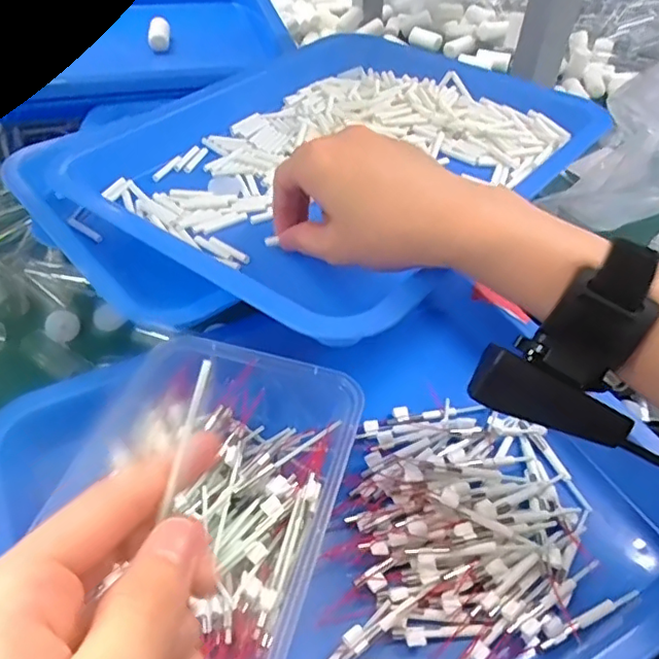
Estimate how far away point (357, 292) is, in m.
0.415
